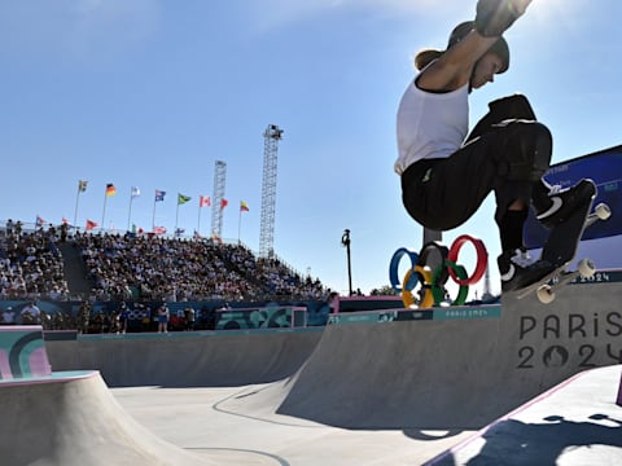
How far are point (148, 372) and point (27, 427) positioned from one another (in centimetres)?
1618

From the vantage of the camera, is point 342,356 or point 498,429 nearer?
point 498,429

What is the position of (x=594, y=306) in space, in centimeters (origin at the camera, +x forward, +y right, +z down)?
(1062, 546, 141)

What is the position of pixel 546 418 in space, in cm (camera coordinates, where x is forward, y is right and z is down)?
(342, 146, 115)

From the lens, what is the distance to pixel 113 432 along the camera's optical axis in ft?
23.4

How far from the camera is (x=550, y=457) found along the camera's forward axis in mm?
2567

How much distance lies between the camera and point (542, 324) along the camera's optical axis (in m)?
11.0

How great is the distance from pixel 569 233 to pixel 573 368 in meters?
6.87

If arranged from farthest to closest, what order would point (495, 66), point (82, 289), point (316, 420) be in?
point (82, 289) → point (316, 420) → point (495, 66)

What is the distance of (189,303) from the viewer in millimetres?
25779

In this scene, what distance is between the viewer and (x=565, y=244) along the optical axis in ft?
14.3

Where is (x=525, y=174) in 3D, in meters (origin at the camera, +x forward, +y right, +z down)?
(4.27, 1.65, -0.45)

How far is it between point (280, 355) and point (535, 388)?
45.2ft

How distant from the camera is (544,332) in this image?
10.9 meters

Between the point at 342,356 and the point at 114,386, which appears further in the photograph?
the point at 114,386

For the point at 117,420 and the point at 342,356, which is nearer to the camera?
the point at 117,420

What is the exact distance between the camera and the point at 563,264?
4254 mm

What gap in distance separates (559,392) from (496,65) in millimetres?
2715

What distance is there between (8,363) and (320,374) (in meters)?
8.48

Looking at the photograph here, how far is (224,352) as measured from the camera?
2282 centimetres

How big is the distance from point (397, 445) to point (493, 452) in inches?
265

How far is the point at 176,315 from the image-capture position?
25.3m

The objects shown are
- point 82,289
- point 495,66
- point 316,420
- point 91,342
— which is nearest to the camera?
point 495,66
